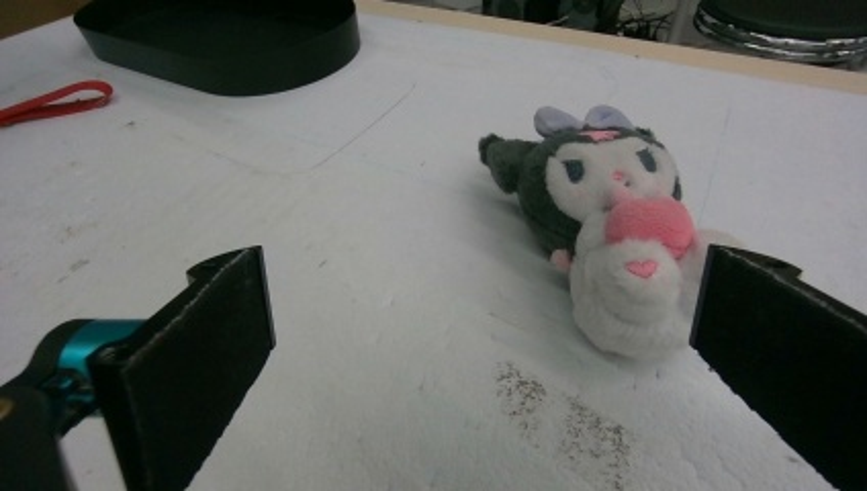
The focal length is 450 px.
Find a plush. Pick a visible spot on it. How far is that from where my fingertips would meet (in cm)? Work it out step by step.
Where the fingertips would meet: at (468, 270), depth ~ 11.2 cm
Plush: at (610, 232), depth ~ 14.7 cm
Ahead = object depth - fingertip depth = 14.7 - 11.2 = 3.5 cm
Right of the fingertips ~ 5.0 cm
Down from the fingertips ~ -1.1 cm
Straight-line distance = sqrt(ahead**2 + right**2 + down**2) = sqrt(3.5**2 + 5.0**2 + (-1.1)**2) = 6.2 cm
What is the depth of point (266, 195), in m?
0.251
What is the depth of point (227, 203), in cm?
24.9
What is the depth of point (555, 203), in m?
0.173
